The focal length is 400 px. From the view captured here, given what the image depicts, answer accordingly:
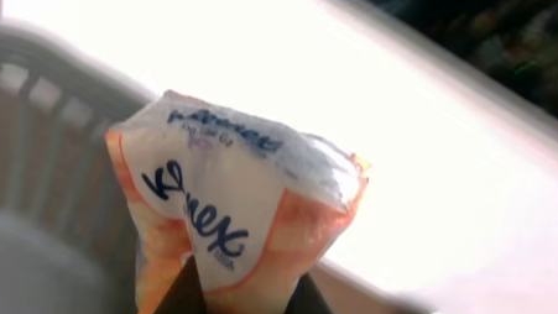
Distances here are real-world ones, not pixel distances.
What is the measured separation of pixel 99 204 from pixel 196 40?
0.777 ft

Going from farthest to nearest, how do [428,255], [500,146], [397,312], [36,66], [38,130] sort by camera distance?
[397,312], [428,255], [500,146], [38,130], [36,66]

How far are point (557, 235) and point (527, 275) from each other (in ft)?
0.29

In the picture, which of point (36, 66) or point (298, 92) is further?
point (298, 92)

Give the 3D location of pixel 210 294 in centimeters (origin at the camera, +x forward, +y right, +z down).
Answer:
(7.5, -1.3, 2.6)

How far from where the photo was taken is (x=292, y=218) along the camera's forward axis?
0.07 m

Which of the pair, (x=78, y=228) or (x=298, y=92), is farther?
(x=298, y=92)

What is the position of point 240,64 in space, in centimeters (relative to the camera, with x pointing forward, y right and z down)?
(51.3, -5.1, -12.0)

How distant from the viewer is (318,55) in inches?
19.01

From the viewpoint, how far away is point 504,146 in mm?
509

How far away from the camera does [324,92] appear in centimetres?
51.1

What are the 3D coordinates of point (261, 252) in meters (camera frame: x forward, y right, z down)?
(0.072, -0.003, 0.017)

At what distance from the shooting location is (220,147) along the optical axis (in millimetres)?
76

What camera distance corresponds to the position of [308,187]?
0.07 m

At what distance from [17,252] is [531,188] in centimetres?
63.5

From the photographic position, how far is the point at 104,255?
46.8cm

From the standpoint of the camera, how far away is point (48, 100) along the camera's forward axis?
0.35 m

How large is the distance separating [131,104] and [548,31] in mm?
481

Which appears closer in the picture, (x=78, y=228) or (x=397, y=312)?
(x=78, y=228)

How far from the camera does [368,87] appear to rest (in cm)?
49.6

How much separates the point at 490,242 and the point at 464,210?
0.235 ft

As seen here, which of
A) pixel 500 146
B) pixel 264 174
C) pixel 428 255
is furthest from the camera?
pixel 428 255

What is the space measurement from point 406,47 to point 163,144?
45.0 centimetres
